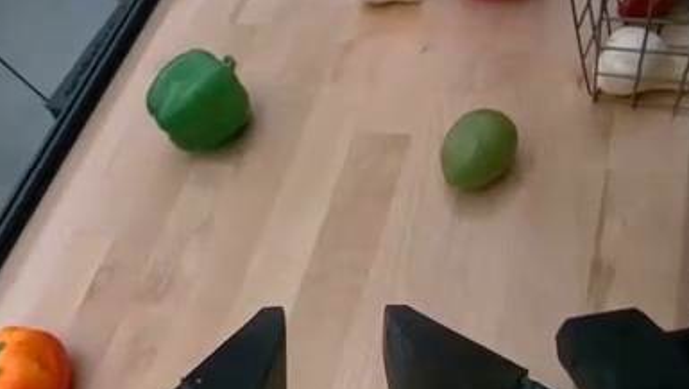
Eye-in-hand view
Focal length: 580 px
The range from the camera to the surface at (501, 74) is 49 cm.
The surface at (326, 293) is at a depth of 42 cm.
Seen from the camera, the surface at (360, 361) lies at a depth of 39 cm.
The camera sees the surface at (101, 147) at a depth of 57 cm.
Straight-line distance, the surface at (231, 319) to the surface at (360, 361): 11 cm.
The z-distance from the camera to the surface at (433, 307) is 40 cm.
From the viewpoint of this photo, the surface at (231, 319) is 43 cm away.
